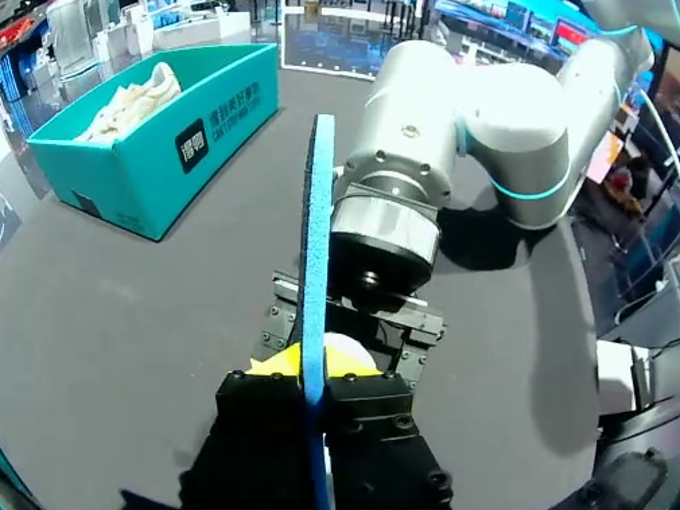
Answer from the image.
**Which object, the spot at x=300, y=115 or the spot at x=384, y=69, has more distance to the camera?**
The spot at x=300, y=115.

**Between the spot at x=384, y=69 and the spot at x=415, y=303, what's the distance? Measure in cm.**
Approximately 23cm.

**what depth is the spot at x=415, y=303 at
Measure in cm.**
Approximately 19cm.

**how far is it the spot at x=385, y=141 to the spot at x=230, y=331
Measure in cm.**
Approximately 22cm.

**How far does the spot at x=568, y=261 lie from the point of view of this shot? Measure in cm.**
Approximately 35cm.

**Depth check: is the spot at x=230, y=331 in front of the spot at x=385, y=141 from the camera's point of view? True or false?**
False.

